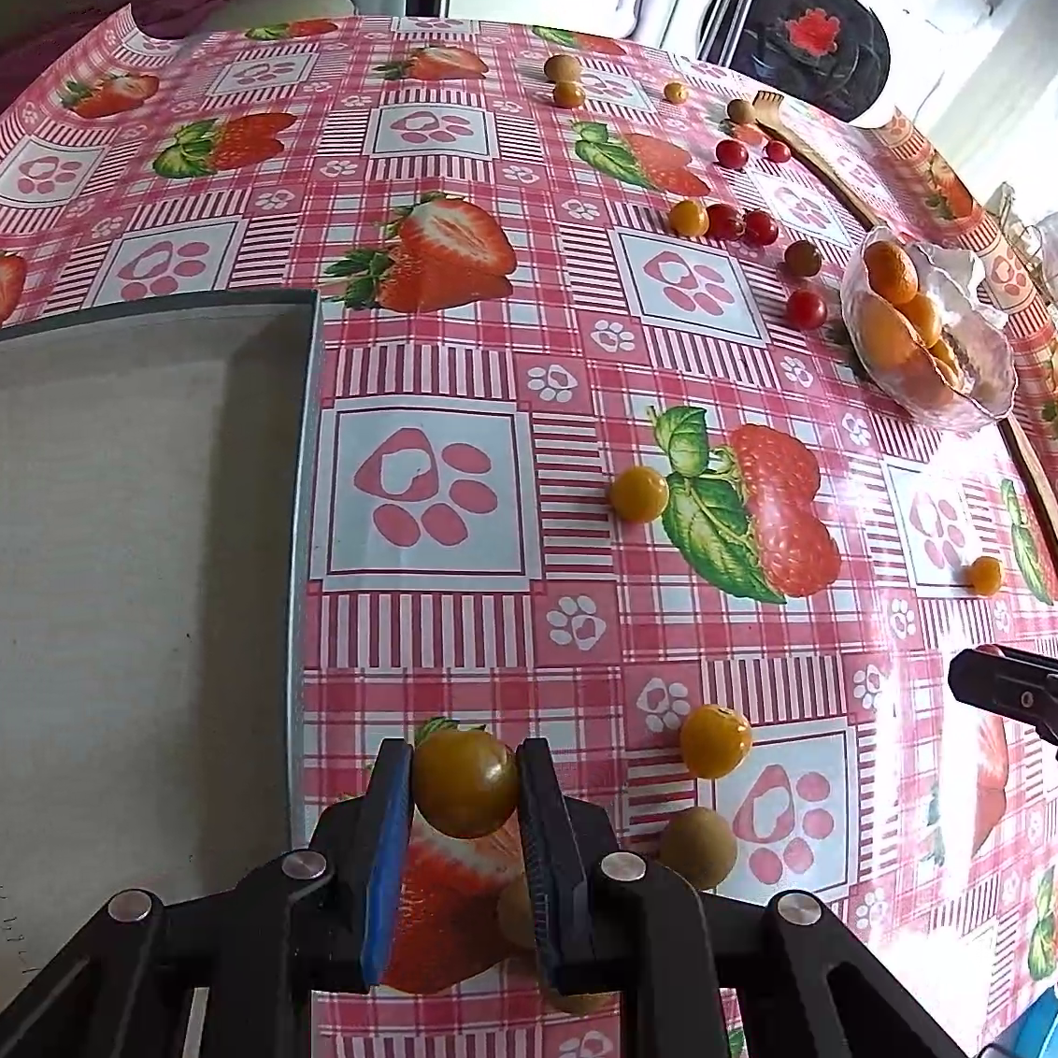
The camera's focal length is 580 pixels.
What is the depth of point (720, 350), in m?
0.22
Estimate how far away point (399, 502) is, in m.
0.19
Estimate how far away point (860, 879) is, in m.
0.17
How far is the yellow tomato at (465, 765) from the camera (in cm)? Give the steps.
Actual size ~ 2.3 cm
Endpoints: (465, 724), (465, 838)
Apparent size = 838 - 724 = 114 px
Distance = focal length * actual size / apparent size = 580 * 2.3 / 114 = 11.7 cm
